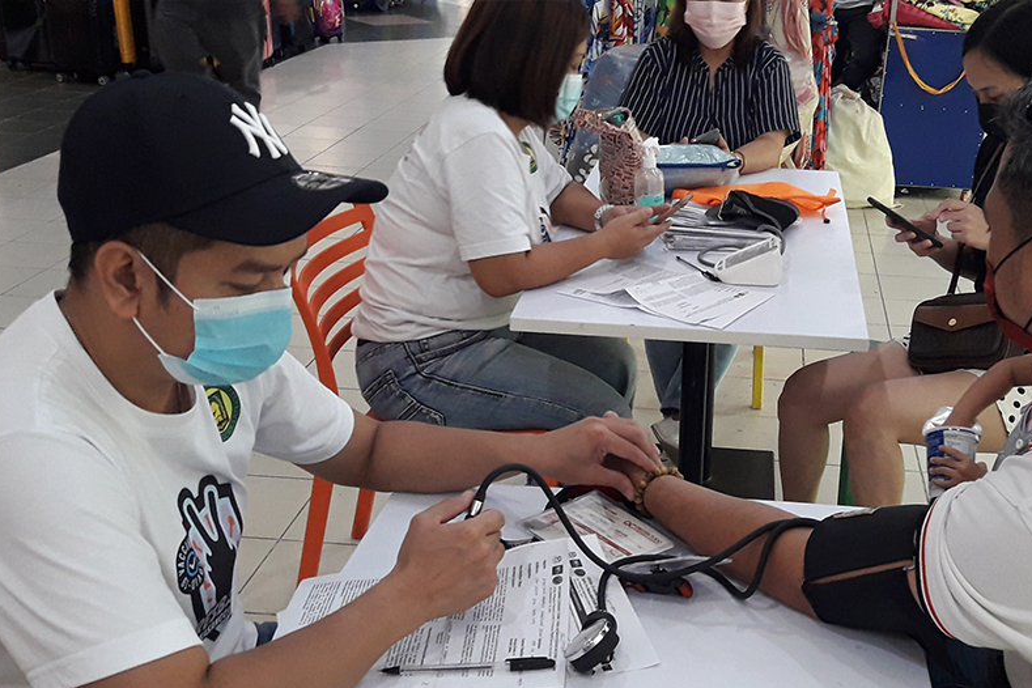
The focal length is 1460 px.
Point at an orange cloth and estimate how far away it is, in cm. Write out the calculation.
Pixel: (764, 192)
Opposite edges: (671, 192), (840, 198)
Size in the image = √((840 - 671)² + (198 - 192)²) = 169 px
True size ≈ 29.1 cm
Distance from the camera = focal length × true size / size in the image = 1460 × 29.1 / 169 = 251.4 cm
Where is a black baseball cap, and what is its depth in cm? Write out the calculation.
Pixel: (191, 165)
Opposite edges: (63, 147), (382, 196)
Size in the image = √((382 - 63)² + (196 - 147)²) = 323 px
True size ≈ 24.8 cm
Distance from the camera = focal length × true size / size in the image = 1460 × 24.8 / 323 = 112.1 cm
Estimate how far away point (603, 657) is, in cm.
122.9
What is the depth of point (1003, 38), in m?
2.269
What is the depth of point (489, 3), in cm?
206.2
